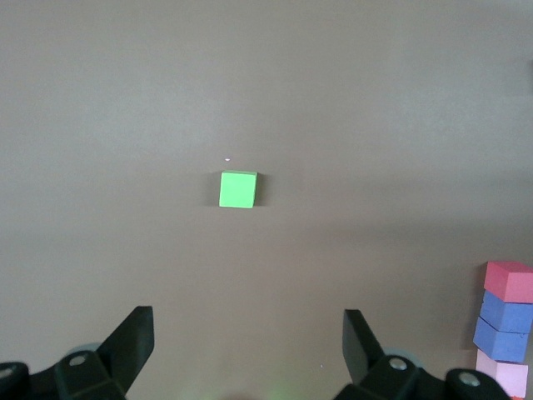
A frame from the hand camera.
Say the move that gets the fingers lined up with the green cube at (237, 183). Answer in a sentence.
To line the gripper up with the green cube at (237, 183), it should move 4.5 centimeters to the left and 6.1 centimeters up.
How far is the green cube at (237, 183) beyond where the jaws currently end, along the gripper axis? Answer in a sentence.
Only counting the approach direction, the green cube at (237, 183) is forward of the fingertip plane by 41.1 centimeters.
